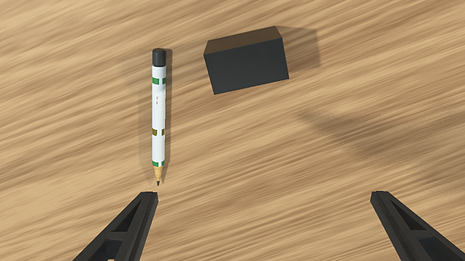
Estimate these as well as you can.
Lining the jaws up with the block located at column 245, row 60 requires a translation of 0.006 metres to the left and 0.032 metres up.
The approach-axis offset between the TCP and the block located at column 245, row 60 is 0.072 metres.
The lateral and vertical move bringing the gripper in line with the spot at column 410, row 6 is 0.094 metres to the right and 0.054 metres up.
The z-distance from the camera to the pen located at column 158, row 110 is 0.220 metres.
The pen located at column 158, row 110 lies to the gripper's left.
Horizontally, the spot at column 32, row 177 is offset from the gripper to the left.
